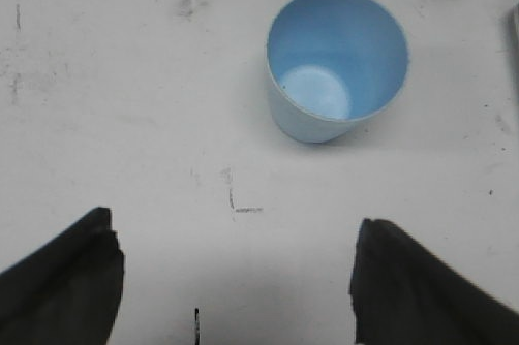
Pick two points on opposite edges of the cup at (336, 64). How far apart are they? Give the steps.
True size ~ 8.6 cm
Opposite edges: (267, 68), (407, 61)
Size in pixels = sqrt((407 - 267)**2 + (68 - 61)**2) = 140 px
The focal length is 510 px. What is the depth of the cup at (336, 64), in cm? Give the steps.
Depth = focal length * true size / size in pixels = 510 * 8.6 / 140 = 31.3 cm
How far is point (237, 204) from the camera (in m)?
0.318
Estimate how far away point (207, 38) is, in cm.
35.0
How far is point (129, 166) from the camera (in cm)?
32.1
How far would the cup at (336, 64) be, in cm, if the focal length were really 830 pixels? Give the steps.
Depth = focal length * true size / size in pixels = 830 * 8.6 / 140 = 51.0 cm
